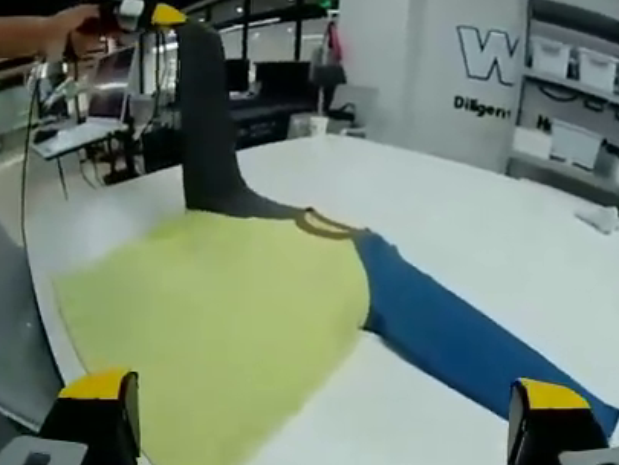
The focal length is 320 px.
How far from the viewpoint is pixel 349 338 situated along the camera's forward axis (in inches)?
12.29

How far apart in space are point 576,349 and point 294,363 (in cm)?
33.7

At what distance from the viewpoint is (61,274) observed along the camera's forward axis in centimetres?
37.5

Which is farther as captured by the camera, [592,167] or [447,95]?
[447,95]

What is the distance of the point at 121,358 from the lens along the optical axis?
0.873 ft

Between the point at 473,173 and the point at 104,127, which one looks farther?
the point at 473,173

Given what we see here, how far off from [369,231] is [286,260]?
6.07 inches

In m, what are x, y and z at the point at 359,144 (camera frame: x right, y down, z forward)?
(0.188, -0.330, 1.175)

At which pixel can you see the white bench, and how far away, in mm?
[485,263], 449 mm

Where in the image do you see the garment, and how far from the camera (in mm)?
(225,338), 308 mm

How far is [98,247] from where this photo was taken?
17.83 inches

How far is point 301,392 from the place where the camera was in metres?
0.255

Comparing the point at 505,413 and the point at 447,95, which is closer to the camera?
the point at 505,413

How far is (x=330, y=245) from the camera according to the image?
48.0cm

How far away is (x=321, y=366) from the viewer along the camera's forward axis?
11.08 inches

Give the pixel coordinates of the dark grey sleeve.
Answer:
(202, 126)

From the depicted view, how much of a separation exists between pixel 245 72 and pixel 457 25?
6.792ft

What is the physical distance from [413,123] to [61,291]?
283.7 cm

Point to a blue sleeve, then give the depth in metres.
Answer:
(469,347), 0.296 metres

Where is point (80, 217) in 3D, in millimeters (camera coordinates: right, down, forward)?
(-473, -30, 546)

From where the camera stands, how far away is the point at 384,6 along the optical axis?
217.3 centimetres
